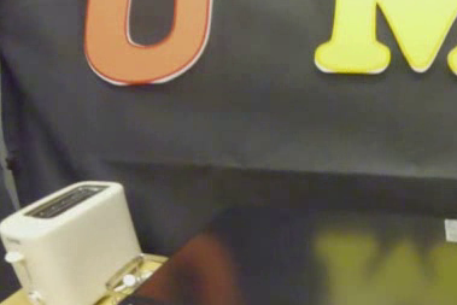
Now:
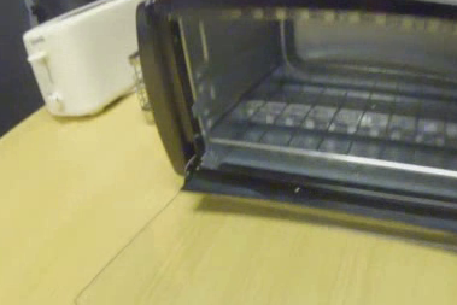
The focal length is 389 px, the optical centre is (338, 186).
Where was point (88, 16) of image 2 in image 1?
[63, 220]
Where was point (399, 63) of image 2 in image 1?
hidden
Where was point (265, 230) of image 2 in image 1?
out of view
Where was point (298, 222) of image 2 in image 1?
out of view
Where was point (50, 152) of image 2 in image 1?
out of view
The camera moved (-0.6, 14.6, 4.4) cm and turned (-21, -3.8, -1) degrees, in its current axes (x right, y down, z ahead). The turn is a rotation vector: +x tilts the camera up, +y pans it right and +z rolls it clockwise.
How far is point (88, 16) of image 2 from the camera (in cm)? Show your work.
Same point in image 1: (63, 220)
Lens distortion: too large to triangulate
Estimated depth ≈ 37.9 cm
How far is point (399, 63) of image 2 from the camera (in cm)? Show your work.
Same point in image 1: hidden, so can't triangulate
Estimated depth ≈ 44.9 cm
